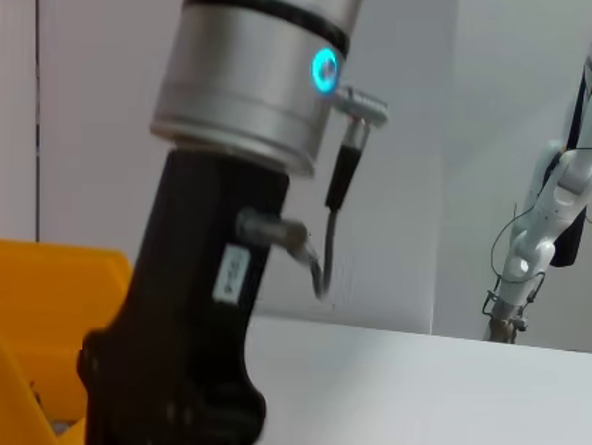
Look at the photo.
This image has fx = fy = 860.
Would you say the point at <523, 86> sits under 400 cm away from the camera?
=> yes
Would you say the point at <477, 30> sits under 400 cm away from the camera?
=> yes
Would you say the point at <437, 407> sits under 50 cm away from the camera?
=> no
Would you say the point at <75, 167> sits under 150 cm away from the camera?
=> yes
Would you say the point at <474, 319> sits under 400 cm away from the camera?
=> yes
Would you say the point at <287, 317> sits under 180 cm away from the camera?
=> yes
